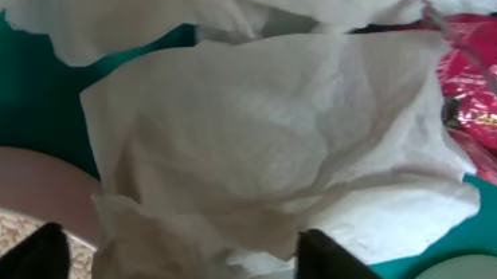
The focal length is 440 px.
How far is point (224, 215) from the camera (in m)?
0.09
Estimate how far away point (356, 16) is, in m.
0.09
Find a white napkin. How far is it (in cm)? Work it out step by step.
Position in the image: (267, 138)
Opposite edges: (98, 206), (444, 132)
Apparent size = √((444 - 98)² + (206 - 132)²) = 354 px
Actual size ≈ 7.5 cm
Distance from the camera = focal length × actual size / apparent size = 440 × 7.5 / 354 = 9.3 cm
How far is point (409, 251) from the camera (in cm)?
10.5
